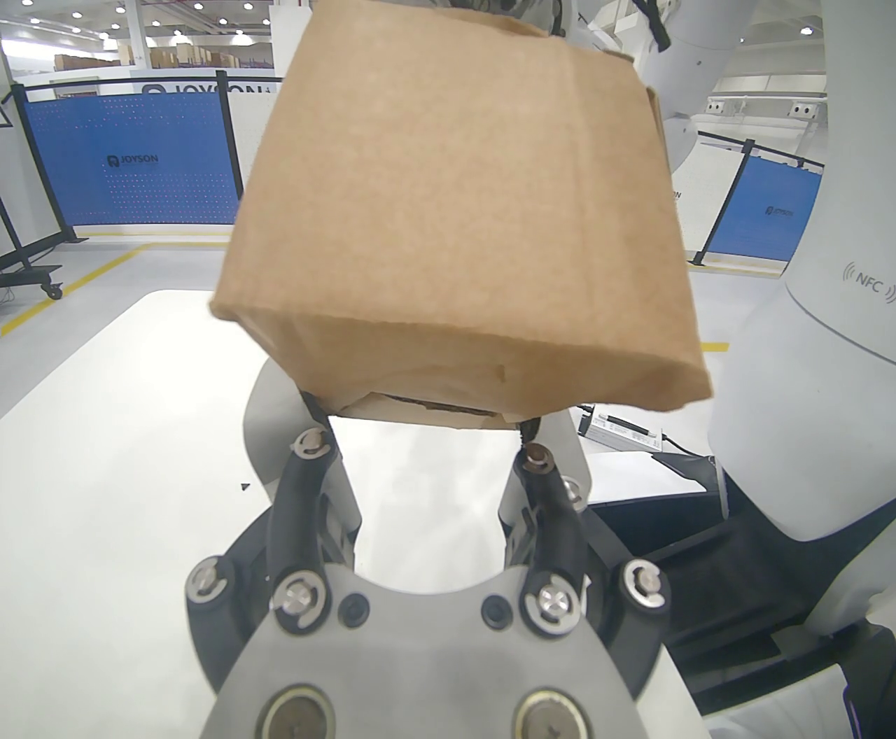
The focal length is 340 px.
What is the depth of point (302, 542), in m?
0.069
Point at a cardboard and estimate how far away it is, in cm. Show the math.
Pixel: (456, 231)
Endpoints: (244, 195), (681, 243)
Apparent span = sqrt((681 - 244)^2 + (243 - 195)^2) = 440 px
Real span: about 8.0 cm
Depth = focal length * real span / apparent span = 340 * 8.0 / 440 = 6.2 cm
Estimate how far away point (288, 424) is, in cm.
9.7
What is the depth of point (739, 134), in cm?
384.3
